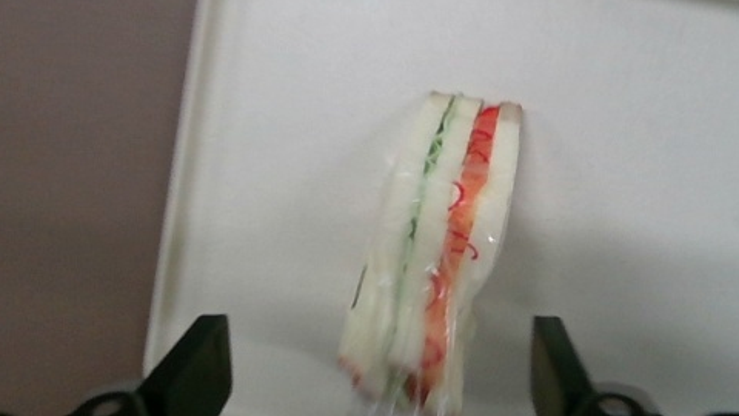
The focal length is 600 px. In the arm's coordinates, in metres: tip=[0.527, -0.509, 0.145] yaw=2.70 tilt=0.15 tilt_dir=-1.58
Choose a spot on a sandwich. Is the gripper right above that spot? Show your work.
Sandwich: at (431, 248)
Spot straight below the gripper: (406, 272)
Error right in the picture ≈ 0.010 m
Error up in the picture ≈ 0.008 m
Picture right, in the arm's axes = (cos(yaw), sin(yaw)) = (cos(2.70), sin(2.70)) = (-0.904, 0.427)
Picture up, in the arm's axes = (-sin(yaw), cos(yaw)) = (-0.427, -0.904)
Move = error right · picture right + error up · picture up = 0.010 · (-0.904, 0.427) + 0.008 · (-0.427, -0.904) = (-0.012, -0.003) m
New position = tip + move = (0.527, -0.509) + (-0.012, -0.003) = (0.515, -0.512) m
Distance to move = √((-0.012)² + (-0.003)²) = 0.012 m
Lined up (within 0.02 m)? 0.012 < 0.02, so yes
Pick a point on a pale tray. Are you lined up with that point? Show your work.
Pale tray: at (702, 148)
Spot straight below the gripper: (406, 272)
Error right in the picture ≈ 0.137 m
Error up in the picture ≈ 0.043 m
Picture right, in the arm's axes = (cos(yaw), sin(yaw)) = (cos(2.70), sin(2.70)) = (-0.904, 0.427)
Picture up, in the arm's axes = (-sin(yaw), cos(yaw)) = (-0.427, -0.904)
Move = error right · picture right + error up · picture up = 0.137 · (-0.904, 0.427) + 0.043 · (-0.427, -0.904) = (-0.142, 0.020) m
New position = tip + move = (0.527, -0.509) + (-0.142, 0.020) = (0.385, -0.489) m
Distance to move = √((-0.142)² + 0.020²) = 0.143 m
Lined up (within 0.02 m)? 0.143 ≥ 0.02, so no
